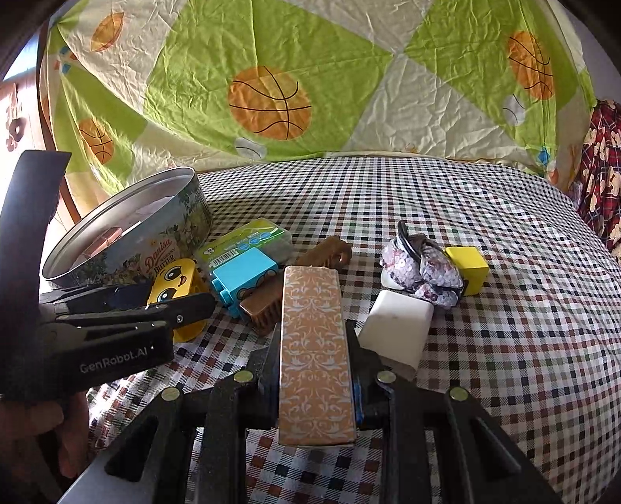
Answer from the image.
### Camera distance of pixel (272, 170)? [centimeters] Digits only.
43.6

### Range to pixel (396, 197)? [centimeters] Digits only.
28.9

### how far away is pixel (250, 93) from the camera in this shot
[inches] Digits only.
14.7

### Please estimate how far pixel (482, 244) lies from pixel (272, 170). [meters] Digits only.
0.369

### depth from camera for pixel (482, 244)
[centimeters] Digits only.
19.7

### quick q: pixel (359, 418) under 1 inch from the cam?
no

